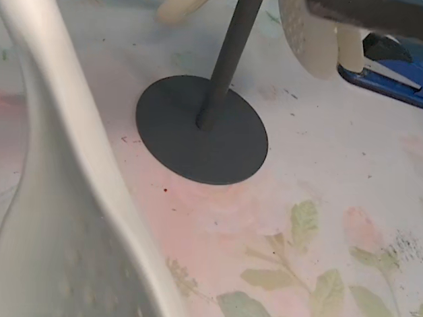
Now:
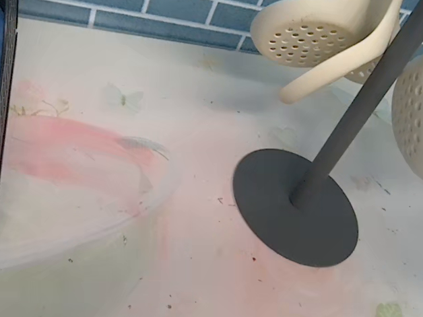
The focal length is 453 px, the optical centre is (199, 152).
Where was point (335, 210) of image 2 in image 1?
[243, 125]
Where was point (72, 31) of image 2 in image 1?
out of view
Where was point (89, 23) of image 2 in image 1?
out of view
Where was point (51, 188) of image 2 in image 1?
out of view
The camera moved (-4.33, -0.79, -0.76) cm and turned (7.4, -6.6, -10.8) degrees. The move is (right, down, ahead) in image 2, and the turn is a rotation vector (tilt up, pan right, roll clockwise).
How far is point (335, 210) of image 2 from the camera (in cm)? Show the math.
Match in image 1: (243, 125)
Lens distortion: small
Corrected for the turn = (243, 125) rotated by (-7.4, 6.6, 10.8) degrees = (295, 197)
Disparity in x = 295 - 335 = -40 px
Pixels from centre = 295 - 199 = 96 px
Depth = (focal length * move right - pixels from centre * move ahead) / disparity = (453 * (-4.33) - 96 * (-0.76)) / (-40) = (-1961.49 - (-72.96)) / (-40) = -1888.53 / (-40) = 47.2 cm
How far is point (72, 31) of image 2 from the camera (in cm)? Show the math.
Match in image 1: out of view, so can't triangulate
Depth by eye: about 52.5 cm
